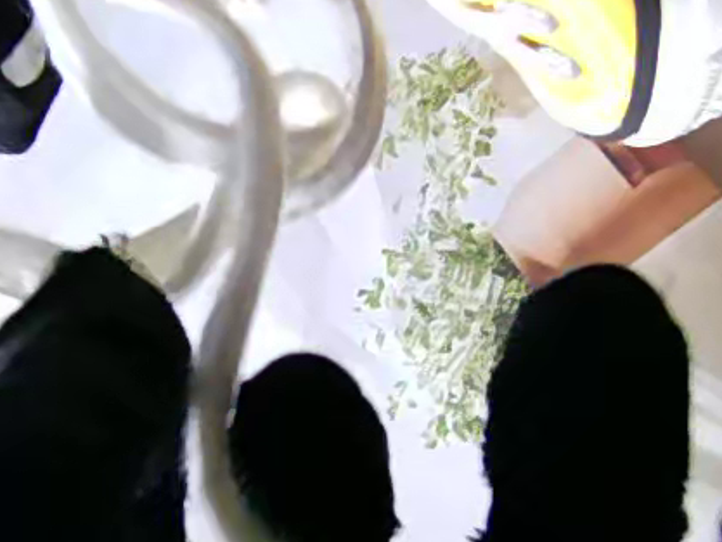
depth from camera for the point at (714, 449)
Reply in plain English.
Relative to the camera, the point at (714, 449) sits at a depth of 18.7 in.
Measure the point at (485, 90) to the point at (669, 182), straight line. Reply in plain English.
As the crow flies, the point at (485, 90) to the point at (669, 182) is 5.1 in.
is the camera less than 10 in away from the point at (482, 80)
No.
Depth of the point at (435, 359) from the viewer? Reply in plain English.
The point at (435, 359) is at a depth of 22.1 in.
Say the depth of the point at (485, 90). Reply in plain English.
Looking through the camera, the point at (485, 90) is about 23.1 in away.
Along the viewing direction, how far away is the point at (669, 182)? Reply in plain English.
Along the camera's viewing axis, the point at (669, 182) is 20.2 in out.
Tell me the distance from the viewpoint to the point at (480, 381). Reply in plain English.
In this image, the depth of the point at (480, 381) is roughly 21.5 in.
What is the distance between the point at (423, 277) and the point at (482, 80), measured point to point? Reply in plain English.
The point at (423, 277) and the point at (482, 80) are 5.0 in apart.
